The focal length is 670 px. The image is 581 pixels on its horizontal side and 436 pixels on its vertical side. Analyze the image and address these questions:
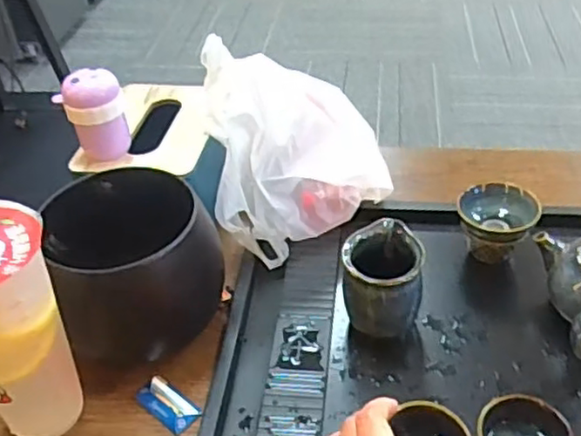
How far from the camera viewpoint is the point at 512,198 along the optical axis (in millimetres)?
639

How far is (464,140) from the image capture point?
6.176 feet

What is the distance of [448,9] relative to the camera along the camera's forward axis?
106.66 inches

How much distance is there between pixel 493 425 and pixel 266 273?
0.264m

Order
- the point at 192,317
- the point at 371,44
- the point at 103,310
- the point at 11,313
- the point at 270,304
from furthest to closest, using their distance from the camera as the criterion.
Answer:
the point at 371,44 → the point at 270,304 → the point at 192,317 → the point at 103,310 → the point at 11,313

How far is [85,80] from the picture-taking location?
0.604 meters

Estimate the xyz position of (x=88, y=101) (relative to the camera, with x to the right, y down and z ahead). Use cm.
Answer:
(-17.9, -10.3, 60.0)

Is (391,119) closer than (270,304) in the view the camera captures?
No

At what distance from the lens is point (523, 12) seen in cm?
267.8

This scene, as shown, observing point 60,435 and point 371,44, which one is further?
point 371,44

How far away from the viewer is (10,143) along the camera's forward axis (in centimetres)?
152.3

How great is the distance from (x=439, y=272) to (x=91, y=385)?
13.02 inches

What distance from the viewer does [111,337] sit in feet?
1.750

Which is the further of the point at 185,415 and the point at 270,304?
the point at 270,304

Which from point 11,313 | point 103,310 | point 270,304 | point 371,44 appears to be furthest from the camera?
point 371,44

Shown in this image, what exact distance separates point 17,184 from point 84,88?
102.3 cm

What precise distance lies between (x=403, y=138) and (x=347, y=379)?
4.643 ft

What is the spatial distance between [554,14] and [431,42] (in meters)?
0.610

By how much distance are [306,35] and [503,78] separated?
769 mm

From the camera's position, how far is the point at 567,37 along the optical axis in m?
2.443

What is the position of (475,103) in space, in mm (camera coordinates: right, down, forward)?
(563, -349, 2029)

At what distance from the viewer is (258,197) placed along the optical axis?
635mm

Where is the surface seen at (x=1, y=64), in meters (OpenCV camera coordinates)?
(-0.806, -0.429, 1.892)
